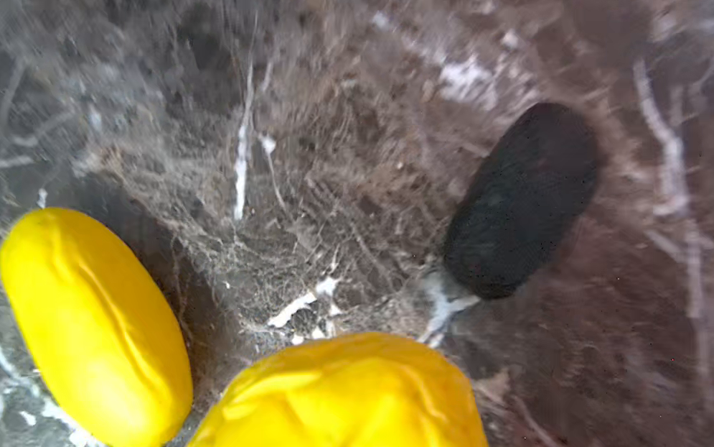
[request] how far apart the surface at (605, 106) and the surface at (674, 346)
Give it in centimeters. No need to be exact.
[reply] 12 centimeters
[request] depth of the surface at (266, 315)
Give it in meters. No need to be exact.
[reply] 0.24 meters
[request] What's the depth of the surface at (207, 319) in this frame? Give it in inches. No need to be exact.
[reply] 9 inches
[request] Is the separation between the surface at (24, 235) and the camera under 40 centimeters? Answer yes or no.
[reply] yes
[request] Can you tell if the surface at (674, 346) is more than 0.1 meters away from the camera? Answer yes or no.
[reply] yes
